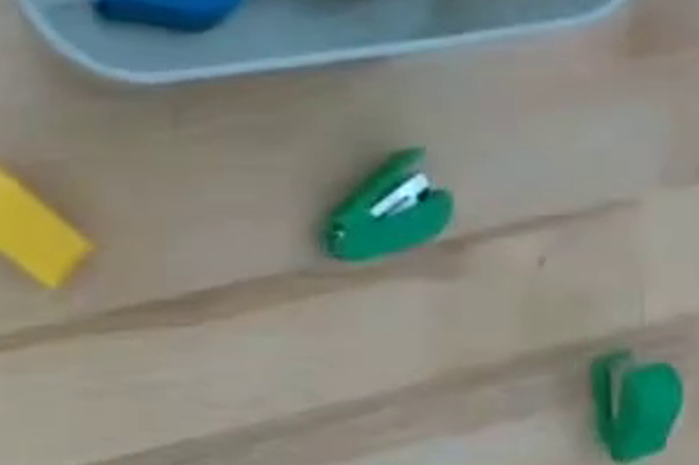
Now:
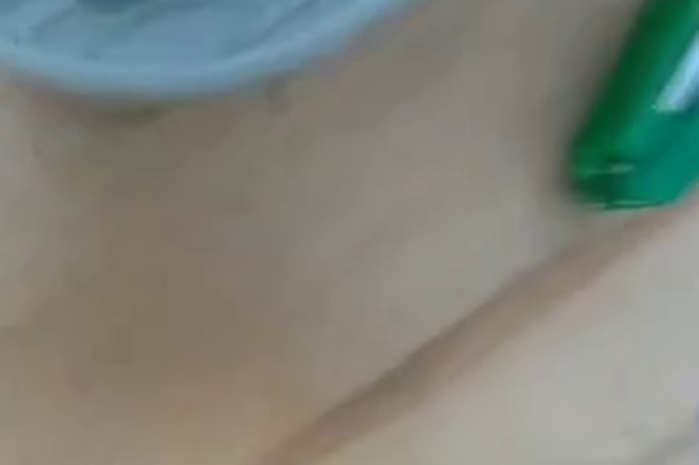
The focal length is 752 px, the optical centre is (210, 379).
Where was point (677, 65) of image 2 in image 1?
[387, 194]
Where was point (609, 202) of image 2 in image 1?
[331, 251]
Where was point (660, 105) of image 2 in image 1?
[370, 210]
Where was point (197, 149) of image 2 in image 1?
[120, 124]
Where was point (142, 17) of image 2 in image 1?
[118, 41]
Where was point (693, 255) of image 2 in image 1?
[372, 307]
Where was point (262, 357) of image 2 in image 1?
[111, 256]
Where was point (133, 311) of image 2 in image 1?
[48, 197]
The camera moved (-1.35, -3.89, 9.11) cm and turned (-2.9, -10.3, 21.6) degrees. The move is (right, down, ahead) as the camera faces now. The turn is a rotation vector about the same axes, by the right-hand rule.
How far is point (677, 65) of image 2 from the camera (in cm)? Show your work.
Match in image 1: (387, 194)
Lens distortion: small
Corrected for the turn = (387, 194) rotated by (2.9, 10.3, -21.6) degrees = (442, 61)
Parallax in x = 442 - 677 = -235 px
Pixels from centre = 442 - 210 = 232 px
Depth = (focal length * move right - pixels from centre * move ahead) / parallax = (752 * (-1.35) - 232 * 9.11) / (-235) = (-1015.2 - 2113.52) / (-235) = -3128.72 / (-235) = 13.3 cm
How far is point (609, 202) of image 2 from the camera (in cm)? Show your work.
Match in image 1: (331, 251)
Lens distortion: small
Corrected for the turn = (331, 251) rotated by (2.9, 10.3, -21.6) degrees = (407, 143)
Parallax in x = 407 - 609 = -202 px
Pixels from centre = 407 - 210 = 197 px
Depth = (focal length * move right - pixels from centre * move ahead) / parallax = (752 * (-1.35) - 197 * 9.11) / (-202) = (-1015.2 - 1794.67) / (-202) = -2809.87 / (-202) = 13.9 cm
